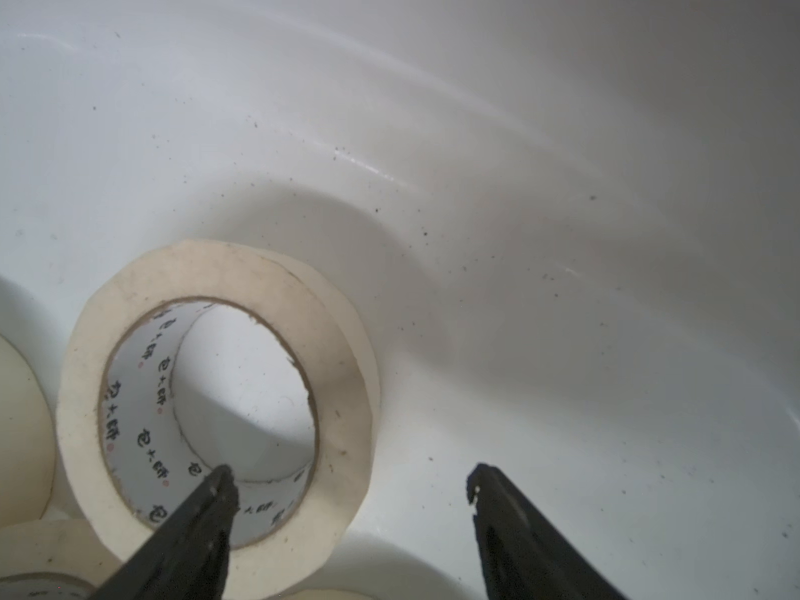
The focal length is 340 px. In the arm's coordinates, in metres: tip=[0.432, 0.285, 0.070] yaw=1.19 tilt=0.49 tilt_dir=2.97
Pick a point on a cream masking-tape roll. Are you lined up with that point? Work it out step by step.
Cream masking-tape roll: pixel (39, 559)
Spot straight below the gripper: (363, 467)
Error right in the picture ≈ -0.128 m
Error up in the picture ≈ -0.044 m
Picture right, in the arm's axes = (cos(yaw), sin(yaw)) = (cos(1.19), sin(1.19)) = (0.372, 0.928)
Picture up, in the arm's axes = (-sin(yaw), cos(yaw)) = (-0.928, 0.372)
Move = error right * picture right + error up * picture up = -0.128 * (0.372, 0.928) + (-0.044) * (-0.928, 0.372) = (-0.007, -0.135) m
Goal = tip + move = (0.432, 0.285) + (-0.007, -0.135) = (0.425, 0.150) m
Distance to move = sqrt((-0.007)^2 + (-0.135)^2) = 0.135 m
Lined up (within 0.02 m)? 0.135 >= 0.02, so no
